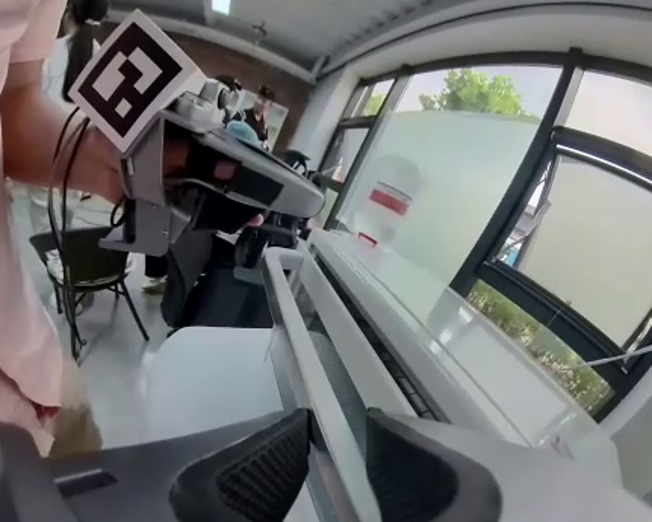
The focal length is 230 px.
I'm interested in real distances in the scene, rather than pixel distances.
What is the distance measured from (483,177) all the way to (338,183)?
1.710 meters

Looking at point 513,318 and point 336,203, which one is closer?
point 513,318

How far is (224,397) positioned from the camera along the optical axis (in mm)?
308

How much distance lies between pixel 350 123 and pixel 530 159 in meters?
2.278

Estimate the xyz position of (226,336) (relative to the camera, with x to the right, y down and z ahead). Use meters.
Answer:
(-0.204, 0.148, 0.428)

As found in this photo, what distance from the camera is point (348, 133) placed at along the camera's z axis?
9.119 feet

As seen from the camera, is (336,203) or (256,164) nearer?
(256,164)

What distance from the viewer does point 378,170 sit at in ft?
3.628

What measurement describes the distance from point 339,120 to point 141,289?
294.3 cm

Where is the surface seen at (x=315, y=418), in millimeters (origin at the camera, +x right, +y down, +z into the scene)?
(-6, 74, 93)

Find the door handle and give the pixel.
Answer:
(309,347)

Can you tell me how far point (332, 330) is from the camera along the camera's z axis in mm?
148

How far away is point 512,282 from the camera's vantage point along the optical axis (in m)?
0.897

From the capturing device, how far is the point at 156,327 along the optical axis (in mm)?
1094

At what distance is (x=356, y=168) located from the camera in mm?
2375

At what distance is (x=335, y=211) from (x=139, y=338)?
211.2cm

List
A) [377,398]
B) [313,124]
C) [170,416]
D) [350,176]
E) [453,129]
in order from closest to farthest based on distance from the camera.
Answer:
[377,398] < [170,416] < [453,129] < [350,176] < [313,124]

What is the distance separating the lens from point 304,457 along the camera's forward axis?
83mm
